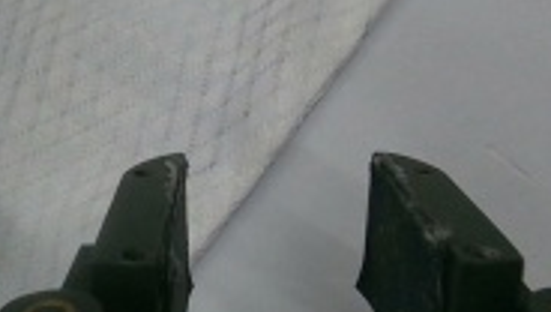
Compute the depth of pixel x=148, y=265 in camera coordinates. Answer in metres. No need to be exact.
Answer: 0.07 metres
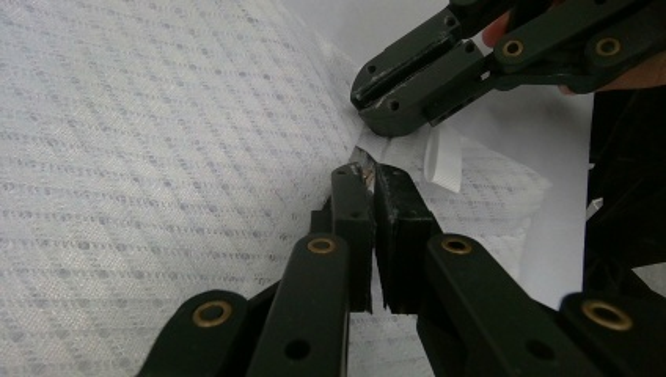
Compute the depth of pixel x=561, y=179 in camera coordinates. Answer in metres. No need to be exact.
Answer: 0.18 metres
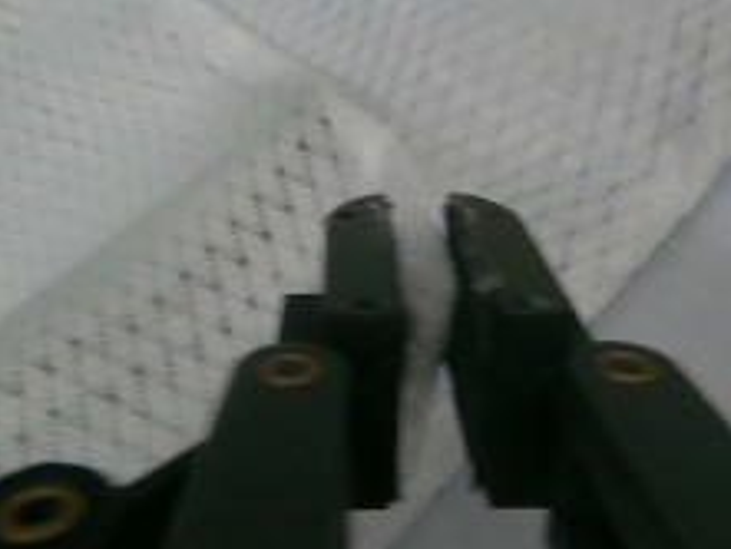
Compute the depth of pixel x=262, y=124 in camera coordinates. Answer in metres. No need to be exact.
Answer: 0.16 metres
